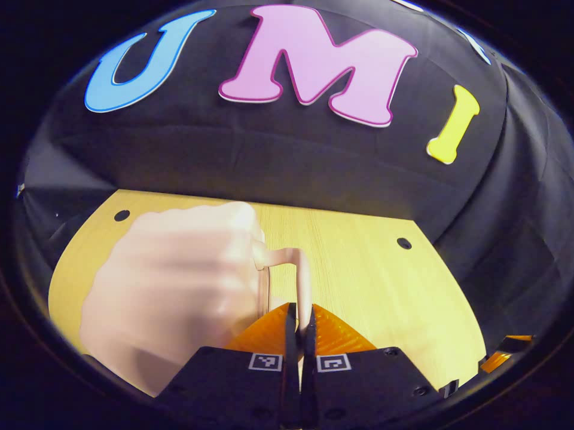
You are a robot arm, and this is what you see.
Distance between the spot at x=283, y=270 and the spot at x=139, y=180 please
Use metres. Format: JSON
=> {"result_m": 0.518}
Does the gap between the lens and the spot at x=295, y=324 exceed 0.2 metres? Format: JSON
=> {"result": false}
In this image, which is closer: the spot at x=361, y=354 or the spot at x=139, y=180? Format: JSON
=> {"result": "spot at x=361, y=354"}
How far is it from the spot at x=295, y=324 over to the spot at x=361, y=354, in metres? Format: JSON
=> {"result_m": 0.050}
